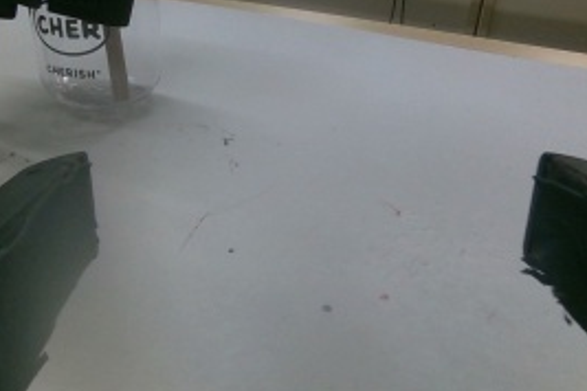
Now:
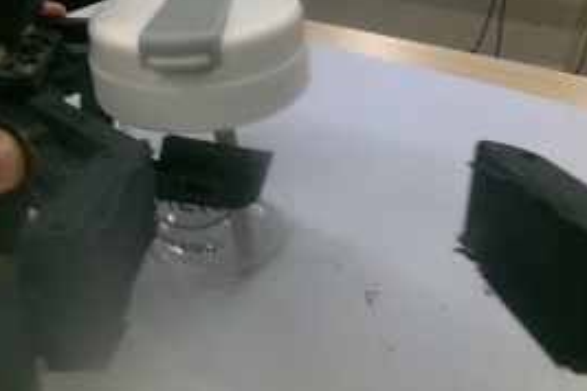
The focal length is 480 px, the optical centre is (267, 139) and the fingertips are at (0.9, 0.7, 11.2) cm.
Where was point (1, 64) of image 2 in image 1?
out of view
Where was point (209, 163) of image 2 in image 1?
out of view
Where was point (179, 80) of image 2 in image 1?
out of view
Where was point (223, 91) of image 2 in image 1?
out of view
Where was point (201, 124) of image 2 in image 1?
out of view
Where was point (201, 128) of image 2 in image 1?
out of view
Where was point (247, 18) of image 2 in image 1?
out of view
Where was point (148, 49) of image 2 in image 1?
out of view
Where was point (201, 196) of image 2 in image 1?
[81, 4]
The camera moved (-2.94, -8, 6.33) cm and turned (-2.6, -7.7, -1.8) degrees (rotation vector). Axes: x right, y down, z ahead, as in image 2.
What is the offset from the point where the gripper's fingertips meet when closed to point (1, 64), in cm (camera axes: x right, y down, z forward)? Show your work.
Match in image 1: out of view, so can't triangulate
Depth: about 16.0 cm
Right of the camera = (x - centre x) * depth / focal length = (1 - 267) * 16.0 / 480 = -8.9 cm
Down from the camera = (y - centre y) * depth / focal length = (64 - 139) * 16.0 / 480 = -2.5 cm
Offset = (right, down, depth) - fingertips = (-8.9, -2.5, 16.0) - (0.9, 0.7, 11.2) = (-9.8, -3.2, 4.8) cm
Would the fingertips close on that exact spot? no
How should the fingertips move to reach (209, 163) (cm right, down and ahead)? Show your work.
Match in image 1: out of view, so can't triangulate
Depth: about 16.1 cm
Right of the camera = (x - centre x) * depth / focal length = (209 - 267) * 16.1 / 480 = -1.9 cm
Down from the camera = (y - centre y) * depth / focal length = (163 - 139) * 16.1 / 480 = 0.8 cm
Offset = (right, down, depth) - fingertips = (-1.9, 0.8, 16.1) - (0.9, 0.7, 11.2) = (-2.8, 0.1, 4.9) cm
Would the fingertips close on that exact spot? no
